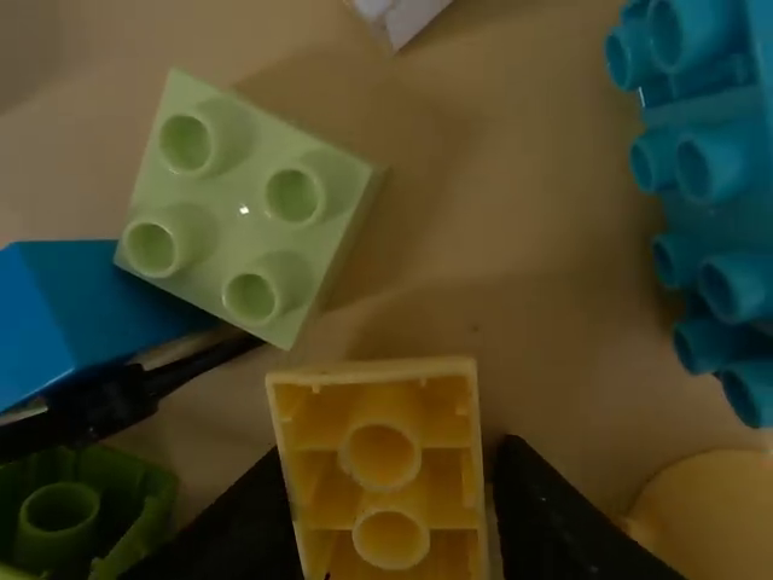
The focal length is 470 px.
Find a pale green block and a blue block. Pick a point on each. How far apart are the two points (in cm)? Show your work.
Pale green block: pixel (246, 206), depth ≈ 6.8 cm
Blue block: pixel (91, 309), depth ≈ 7.0 cm
Gap in the image plane ≈ 2.8 cm
Depth gap = 7.0 − 6.8 = 0.2 cm
Straight-line distance = √(gap in the image plane² + depth gap²) = √(2.8² + 0.2²) = 2.8 cm
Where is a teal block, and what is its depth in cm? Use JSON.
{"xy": [719, 201], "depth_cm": 5.6}
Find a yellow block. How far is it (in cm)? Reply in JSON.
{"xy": [385, 465], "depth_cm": 7.8}
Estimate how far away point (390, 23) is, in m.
0.073
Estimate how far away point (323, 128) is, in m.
0.085
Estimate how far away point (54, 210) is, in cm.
9.5
